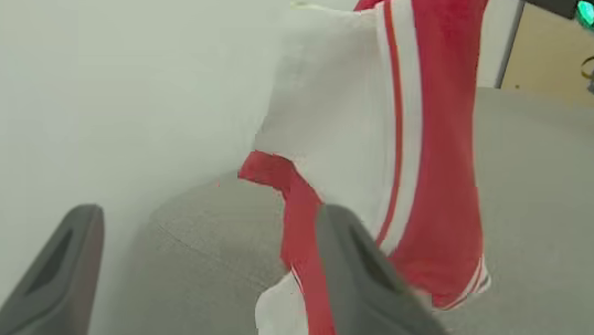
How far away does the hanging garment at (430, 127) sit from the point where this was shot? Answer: 26.6 centimeters.
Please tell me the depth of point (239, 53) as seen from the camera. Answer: 81.3 centimeters.
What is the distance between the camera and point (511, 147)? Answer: 92.0 centimeters.
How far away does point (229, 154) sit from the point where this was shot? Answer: 88.0 centimeters.
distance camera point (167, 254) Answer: 56.3 centimeters.
